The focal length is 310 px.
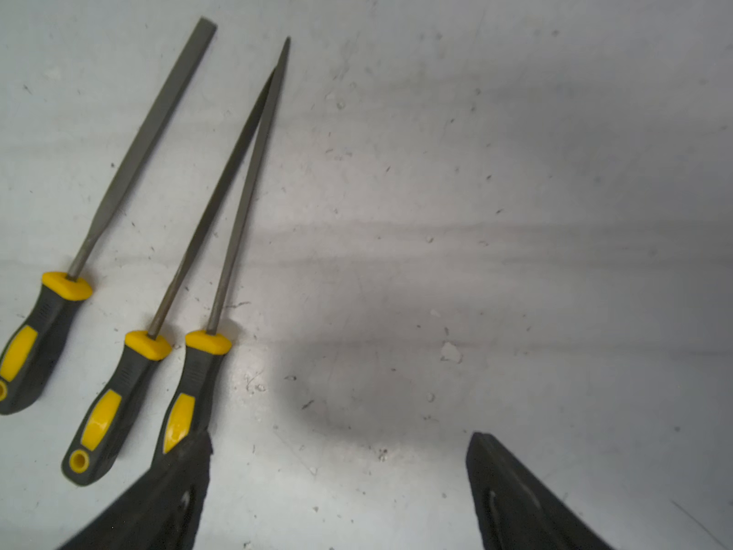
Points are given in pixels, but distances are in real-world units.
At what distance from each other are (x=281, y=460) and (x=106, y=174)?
5.50 inches

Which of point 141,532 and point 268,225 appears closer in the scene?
point 141,532

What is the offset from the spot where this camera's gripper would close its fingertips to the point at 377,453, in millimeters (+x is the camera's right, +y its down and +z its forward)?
(12, 18, 33)

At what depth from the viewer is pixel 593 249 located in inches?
5.02

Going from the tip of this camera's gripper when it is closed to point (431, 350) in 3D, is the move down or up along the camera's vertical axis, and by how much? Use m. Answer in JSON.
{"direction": "up", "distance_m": 0.022}

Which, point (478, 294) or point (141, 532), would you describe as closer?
point (141, 532)

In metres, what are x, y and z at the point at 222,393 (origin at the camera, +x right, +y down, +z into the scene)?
(-0.063, 0.048, 0.128)

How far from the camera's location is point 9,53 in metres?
0.127

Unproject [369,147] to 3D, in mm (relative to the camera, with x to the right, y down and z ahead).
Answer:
(1, -49, 127)

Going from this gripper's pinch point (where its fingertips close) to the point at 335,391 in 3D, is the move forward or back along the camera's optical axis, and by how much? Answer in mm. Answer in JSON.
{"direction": "forward", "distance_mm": 33}

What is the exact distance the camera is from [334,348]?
12.8cm

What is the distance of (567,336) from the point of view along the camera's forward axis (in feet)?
0.419

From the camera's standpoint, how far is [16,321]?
0.128 m

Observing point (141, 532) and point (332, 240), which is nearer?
point (141, 532)

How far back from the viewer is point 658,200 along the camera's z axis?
12.8cm

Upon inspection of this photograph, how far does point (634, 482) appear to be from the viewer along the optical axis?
5.05 inches

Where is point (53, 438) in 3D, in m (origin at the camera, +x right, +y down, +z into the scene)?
(-0.144, 0.070, 0.128)

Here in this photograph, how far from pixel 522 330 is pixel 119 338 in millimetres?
171

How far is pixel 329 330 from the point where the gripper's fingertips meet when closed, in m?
0.045

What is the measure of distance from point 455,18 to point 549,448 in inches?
6.45

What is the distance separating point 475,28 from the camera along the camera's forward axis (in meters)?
0.127

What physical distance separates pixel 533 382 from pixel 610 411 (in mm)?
30

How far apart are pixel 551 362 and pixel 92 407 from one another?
7.22 inches

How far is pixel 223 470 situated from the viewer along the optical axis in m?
0.128

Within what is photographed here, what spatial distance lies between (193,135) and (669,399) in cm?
21.5
